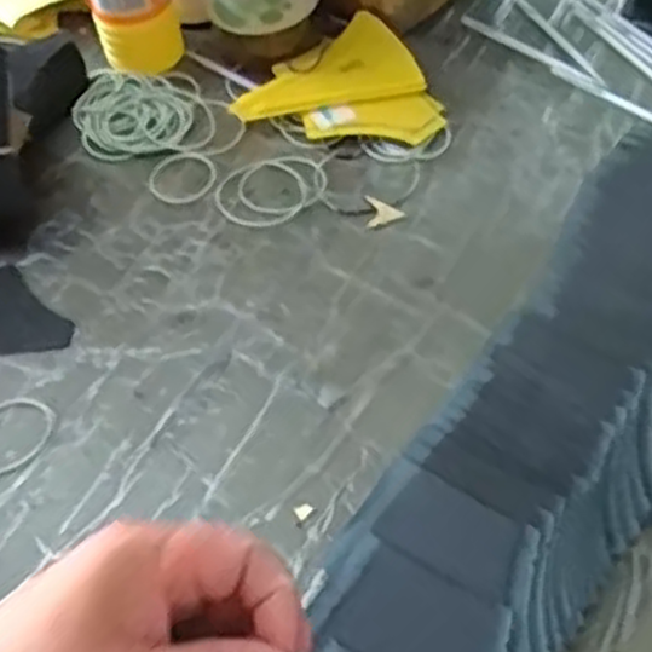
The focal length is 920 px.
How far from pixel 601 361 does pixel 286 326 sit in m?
0.169

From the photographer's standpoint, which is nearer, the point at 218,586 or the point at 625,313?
the point at 218,586

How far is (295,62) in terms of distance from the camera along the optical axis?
612 mm

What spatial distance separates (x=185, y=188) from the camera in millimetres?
572

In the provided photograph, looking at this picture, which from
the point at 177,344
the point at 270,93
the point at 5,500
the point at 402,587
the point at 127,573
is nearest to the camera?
the point at 127,573

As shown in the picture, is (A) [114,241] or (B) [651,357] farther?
(A) [114,241]

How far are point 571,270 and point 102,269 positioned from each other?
0.875ft

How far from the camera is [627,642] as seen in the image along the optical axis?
394 mm

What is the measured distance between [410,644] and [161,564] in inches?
5.89

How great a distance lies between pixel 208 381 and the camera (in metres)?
0.493

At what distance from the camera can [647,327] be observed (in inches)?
17.38

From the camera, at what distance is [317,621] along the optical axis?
1.342 feet

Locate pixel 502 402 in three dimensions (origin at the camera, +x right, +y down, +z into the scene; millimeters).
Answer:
(86, 37, 448)

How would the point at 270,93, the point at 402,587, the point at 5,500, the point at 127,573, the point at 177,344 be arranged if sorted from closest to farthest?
the point at 127,573, the point at 402,587, the point at 5,500, the point at 177,344, the point at 270,93

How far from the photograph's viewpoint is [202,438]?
0.474m

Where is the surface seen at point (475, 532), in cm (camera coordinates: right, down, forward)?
(6.7, 9.2, 41.5)

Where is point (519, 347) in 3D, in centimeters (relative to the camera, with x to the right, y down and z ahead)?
(9.7, 1.1, 45.9)

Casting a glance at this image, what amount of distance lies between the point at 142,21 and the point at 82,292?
194 mm

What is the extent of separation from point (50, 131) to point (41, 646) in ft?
1.366

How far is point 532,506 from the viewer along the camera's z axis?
41.6cm

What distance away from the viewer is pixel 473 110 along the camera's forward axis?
1.946 feet

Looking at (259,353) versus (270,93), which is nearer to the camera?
(259,353)

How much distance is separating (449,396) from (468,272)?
0.277ft
